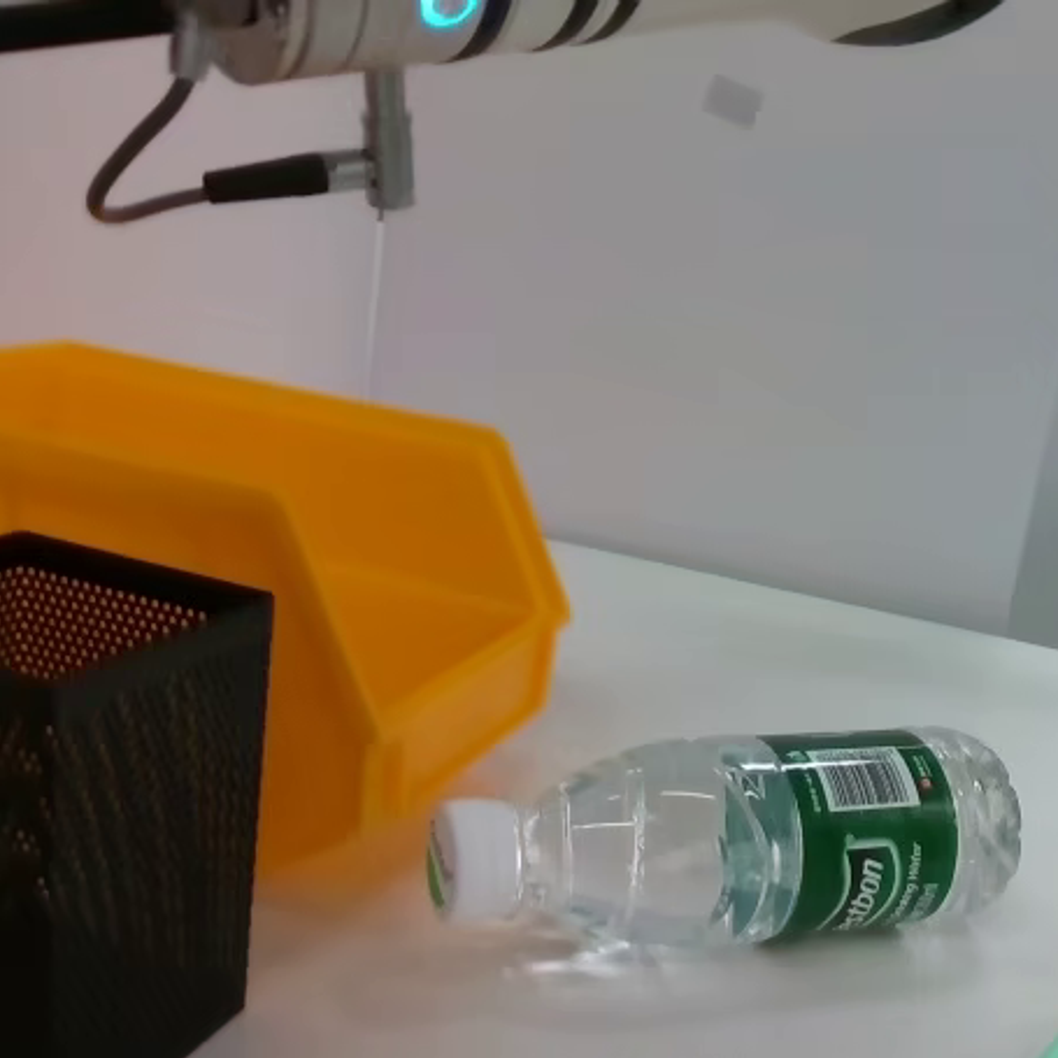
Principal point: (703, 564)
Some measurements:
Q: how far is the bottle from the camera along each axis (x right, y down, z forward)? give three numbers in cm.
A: (0.3, 7.7, 39.4)
